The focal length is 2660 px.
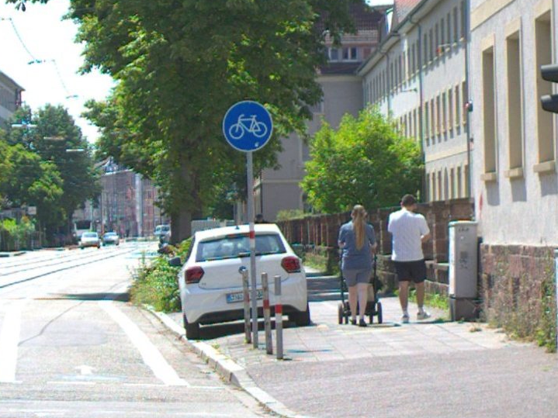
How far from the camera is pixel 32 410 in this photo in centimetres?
2227

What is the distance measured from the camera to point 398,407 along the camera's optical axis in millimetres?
22711

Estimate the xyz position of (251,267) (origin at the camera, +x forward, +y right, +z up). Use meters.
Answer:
(35.52, -0.36, -0.78)

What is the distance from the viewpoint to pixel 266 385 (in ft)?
86.8

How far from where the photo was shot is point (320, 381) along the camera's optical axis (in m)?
26.2

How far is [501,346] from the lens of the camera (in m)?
28.9

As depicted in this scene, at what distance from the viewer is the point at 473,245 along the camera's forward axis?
41.4 metres

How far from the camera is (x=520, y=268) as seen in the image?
3244 centimetres

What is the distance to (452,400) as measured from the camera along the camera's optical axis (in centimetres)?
2279

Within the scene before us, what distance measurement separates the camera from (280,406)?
23.7m
